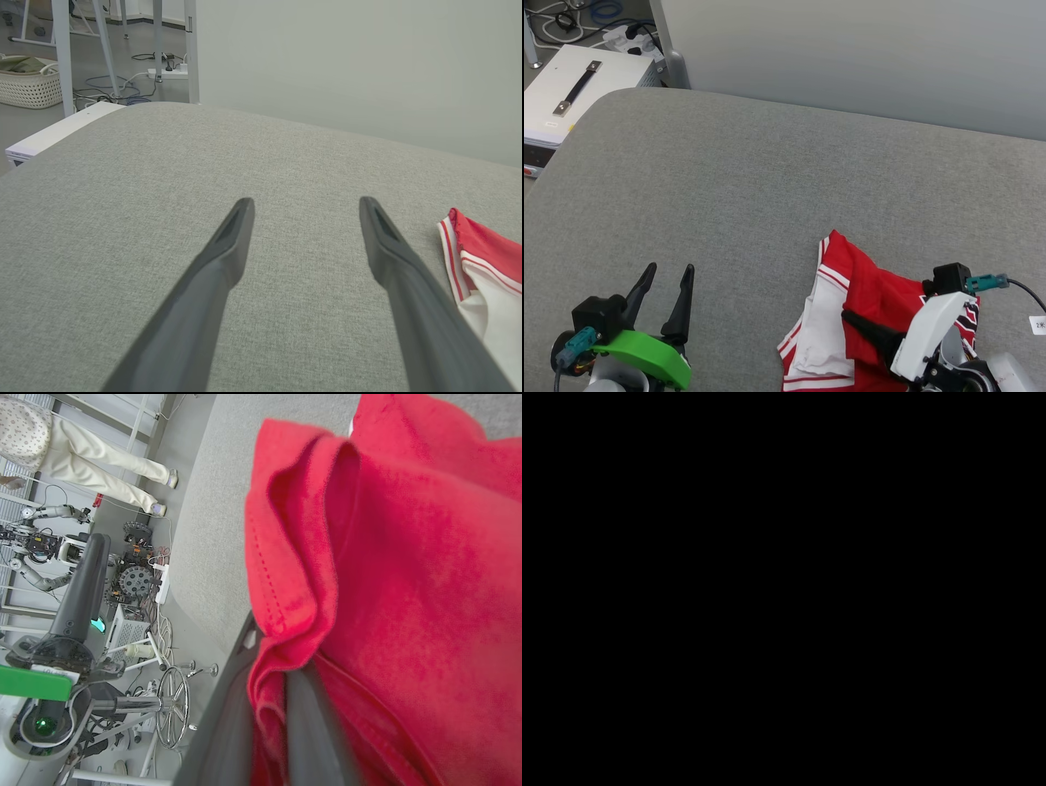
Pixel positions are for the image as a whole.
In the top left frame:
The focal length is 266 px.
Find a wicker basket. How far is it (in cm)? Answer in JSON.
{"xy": [18, 82], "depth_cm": 92.5}
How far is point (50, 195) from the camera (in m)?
0.25
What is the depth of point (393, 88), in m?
0.64
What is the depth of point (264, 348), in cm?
17.7
